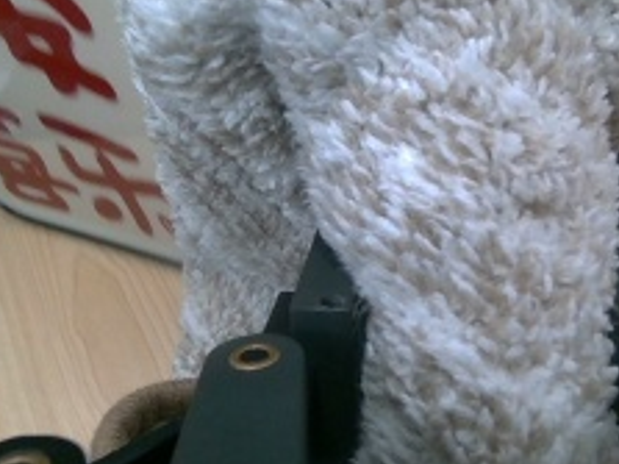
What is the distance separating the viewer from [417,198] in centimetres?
7.6

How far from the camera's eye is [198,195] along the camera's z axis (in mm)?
122

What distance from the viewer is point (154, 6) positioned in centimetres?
9.1

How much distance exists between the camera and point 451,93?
7.5cm

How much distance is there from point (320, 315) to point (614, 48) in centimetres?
5.4

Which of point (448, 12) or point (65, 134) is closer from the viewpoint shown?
point (448, 12)

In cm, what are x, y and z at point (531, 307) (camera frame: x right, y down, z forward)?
(2.8, 0.9, 7.2)

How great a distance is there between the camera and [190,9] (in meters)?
0.089

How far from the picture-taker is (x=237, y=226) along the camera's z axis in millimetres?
125

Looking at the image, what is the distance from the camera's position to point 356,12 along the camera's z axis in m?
0.079

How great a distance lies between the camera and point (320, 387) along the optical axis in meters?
0.080

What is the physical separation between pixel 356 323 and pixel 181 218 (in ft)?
0.211

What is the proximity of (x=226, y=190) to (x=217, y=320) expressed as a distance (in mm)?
39

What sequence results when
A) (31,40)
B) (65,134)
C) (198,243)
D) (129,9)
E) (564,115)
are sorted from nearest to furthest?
(564,115), (129,9), (198,243), (31,40), (65,134)

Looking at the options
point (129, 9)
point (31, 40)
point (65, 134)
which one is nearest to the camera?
point (129, 9)

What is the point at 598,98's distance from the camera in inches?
2.95

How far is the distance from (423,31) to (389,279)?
33mm

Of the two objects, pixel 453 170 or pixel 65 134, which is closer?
pixel 453 170

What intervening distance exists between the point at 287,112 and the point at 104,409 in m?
0.169

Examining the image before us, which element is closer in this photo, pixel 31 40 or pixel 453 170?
pixel 453 170

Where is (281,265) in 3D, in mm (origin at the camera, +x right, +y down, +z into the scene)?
(-5, 7, 127)

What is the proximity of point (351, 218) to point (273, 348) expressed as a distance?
0.020 m

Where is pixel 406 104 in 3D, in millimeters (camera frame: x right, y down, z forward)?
(13, -17, 77)
